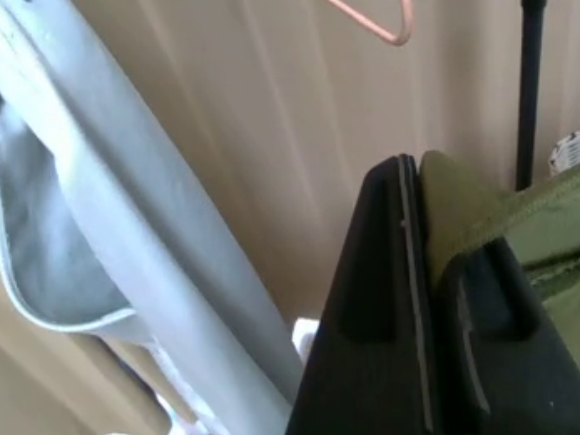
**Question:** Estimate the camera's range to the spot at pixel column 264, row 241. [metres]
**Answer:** approximately 0.949 m

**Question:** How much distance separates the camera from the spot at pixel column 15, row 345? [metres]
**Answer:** approximately 0.904 m

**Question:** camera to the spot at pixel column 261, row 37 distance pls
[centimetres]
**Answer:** approximately 72.8 cm

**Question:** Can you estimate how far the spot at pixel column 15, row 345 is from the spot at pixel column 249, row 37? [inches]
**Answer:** approximately 23.2 in

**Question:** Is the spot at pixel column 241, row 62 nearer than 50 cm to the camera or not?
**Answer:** no

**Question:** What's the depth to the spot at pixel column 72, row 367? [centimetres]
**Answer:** approximately 90.0 cm

